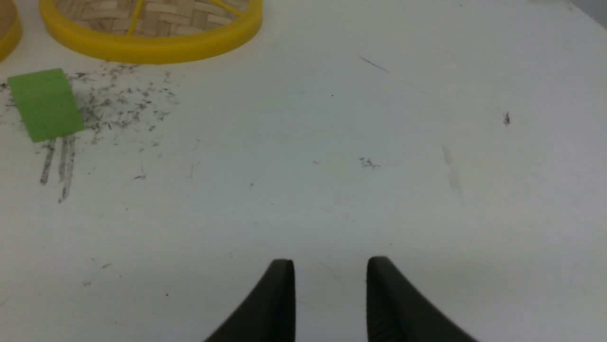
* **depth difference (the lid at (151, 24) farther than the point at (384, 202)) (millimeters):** 101
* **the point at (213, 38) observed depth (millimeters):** 395
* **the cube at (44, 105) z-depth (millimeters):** 288
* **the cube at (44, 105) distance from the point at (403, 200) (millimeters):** 249
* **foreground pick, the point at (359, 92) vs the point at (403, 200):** point at (403, 200)
